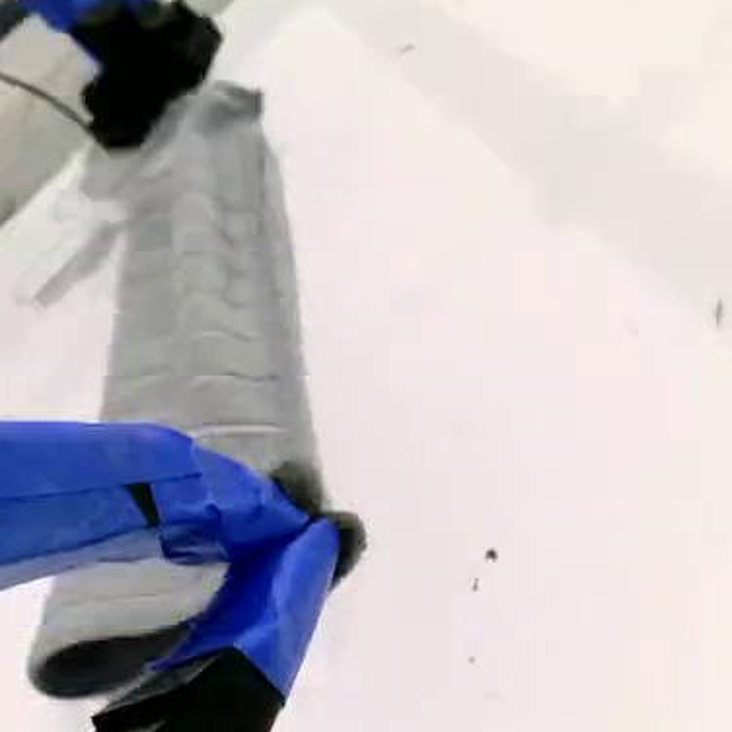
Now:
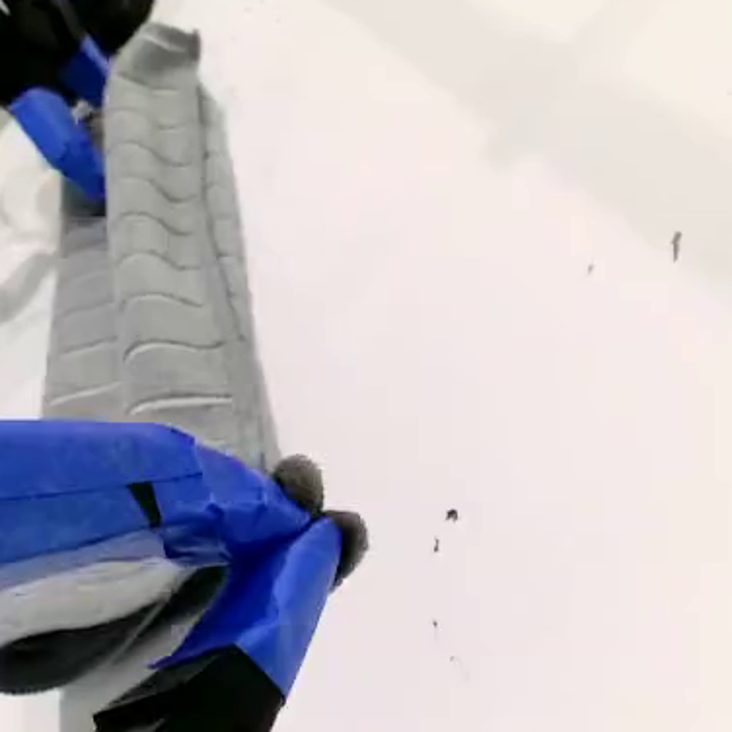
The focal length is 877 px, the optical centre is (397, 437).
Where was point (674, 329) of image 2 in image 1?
[712, 392]
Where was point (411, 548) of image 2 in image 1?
[451, 583]
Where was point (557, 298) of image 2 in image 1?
[599, 350]
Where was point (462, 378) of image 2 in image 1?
[503, 421]
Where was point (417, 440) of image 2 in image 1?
[457, 478]
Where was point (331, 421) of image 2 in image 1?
[373, 451]
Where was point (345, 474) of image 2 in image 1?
[386, 505]
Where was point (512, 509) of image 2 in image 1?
[549, 554]
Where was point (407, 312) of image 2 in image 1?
[451, 350]
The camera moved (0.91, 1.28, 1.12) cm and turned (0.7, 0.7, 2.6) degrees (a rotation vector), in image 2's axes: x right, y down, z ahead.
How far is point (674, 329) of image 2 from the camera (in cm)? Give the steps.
Same point in image 1: (712, 392)
Lens distortion: small
Without the rotation = (712, 392) rotated by (-0.7, -0.7, -2.6) degrees = (698, 389)
Parallax in y = 389 - 329 = 60 px
Pixels from centre = 389 - 437 = -48 px
Depth = (focal length * move down - pixels from centre * move ahead) / parallax = (877 * 1.28 - (-48) * 1.12) / 60 = (1122.56 - (-53.76)) / 60 = 1176.32 / 60 = 19.6 cm
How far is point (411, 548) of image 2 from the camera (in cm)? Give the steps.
Same point in image 1: (451, 583)
Lens distortion: small
Without the rotation = (451, 583) rotated by (-0.7, -0.7, -2.6) degrees = (447, 592)
Parallax in y = 592 - 548 = 44 px
Pixels from centre = 592 - 437 = 155 px
Depth = (focal length * move down - pixels from centre * move ahead) / parallax = (877 * 1.28 - 155 * 1.12) / 44 = (1122.56 - 173.6) / 44 = 948.96 / 44 = 21.6 cm
